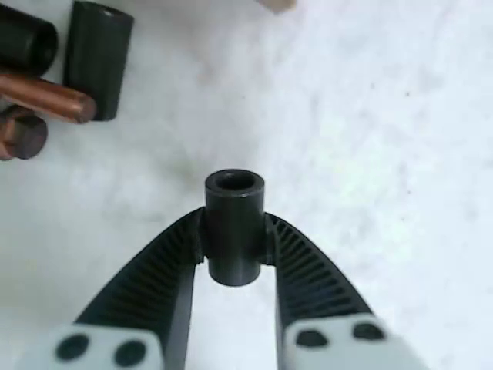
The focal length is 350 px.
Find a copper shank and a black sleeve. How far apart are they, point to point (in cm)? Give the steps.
Copper shank: at (42, 92), depth ≈ 10.8 cm
Black sleeve: at (235, 232), depth ≈ 11.3 cm
Gap in the image plane ≈ 7.4 cm
Depth gap = 11.3 - 10.8 = 0.5 cm
Straight-line distance = √(gap in the image plane² + depth gap²) = √(7.4² + 0.5²) = 7.4 cm
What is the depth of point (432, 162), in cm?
13.4
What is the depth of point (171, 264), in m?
0.10
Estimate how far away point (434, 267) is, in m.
0.15
